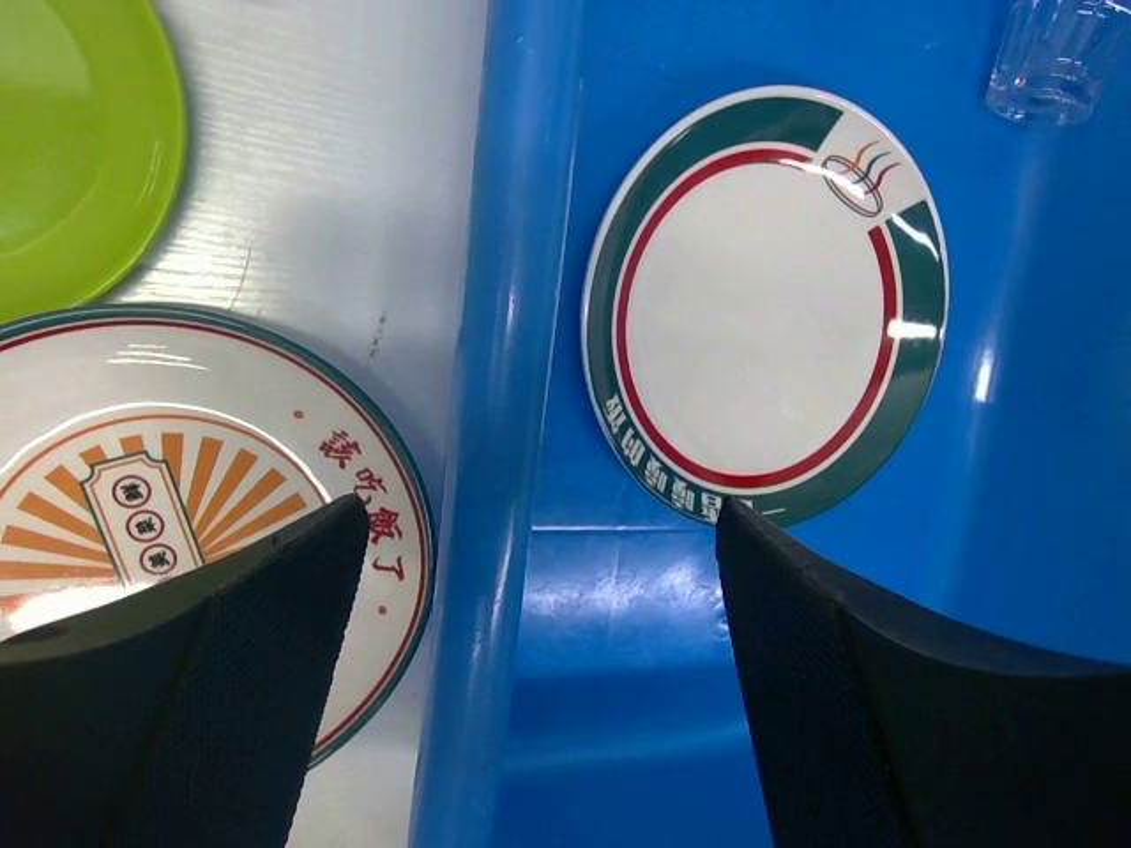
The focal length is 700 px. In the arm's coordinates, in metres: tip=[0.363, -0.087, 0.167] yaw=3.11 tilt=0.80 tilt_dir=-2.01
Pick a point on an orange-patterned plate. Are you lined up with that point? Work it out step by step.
Orange-patterned plate: pixel (170, 433)
Where the gripper would land, going straight down: (522, 496)
Gap right in the picture ≈ -0.091 m
Gap up in the picture ≈ -0.004 m
Picture right, in the arm's axes = (cos(yaw), sin(yaw)) = (cos(3.11), sin(3.11)) = (-1.000, 0.032)
Picture up, in the arm's axes = (-sin(yaw), cos(yaw)) = (-0.032, -1.000)
Move = gap right * picture right + gap up * picture up = -0.091 * (-1.000, 0.032) + (-0.004) * (-0.032, -1.000) = (0.091, 0.001) m
New position = tip + move = (0.363, -0.087) + (0.091, 0.001) = (0.454, -0.086) m
Distance to move = sqrt(0.091^2 + 0.001^2) = 0.091 m
Lined up (within 0.02 m)? 0.091 >= 0.02, so no
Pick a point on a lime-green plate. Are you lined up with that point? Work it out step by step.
Lime-green plate: pixel (92, 96)
Where the gripper would land, going straight down: (522, 496)
Gap right in the picture ≈ -0.105 m
Gap up in the picture ≈ 0.112 m
Picture right, in the arm's axes = (cos(yaw), sin(yaw)) = (cos(3.11), sin(3.11)) = (-1.000, 0.032)
Picture up, in the arm's axes = (-sin(yaw), cos(yaw)) = (-0.032, -1.000)
Move = gap right * picture right + gap up * picture up = -0.105 * (-1.000, 0.032) + 0.112 * (-0.032, -1.000) = (0.101, -0.115) m
New position = tip + move = (0.363, -0.087) + (0.101, -0.115) = (0.464, -0.202) m
Distance to move = sqrt(0.101^2 + (-0.115)^2) = 0.153 m
Lined up (within 0.02 m)? 0.153 >= 0.02, so no
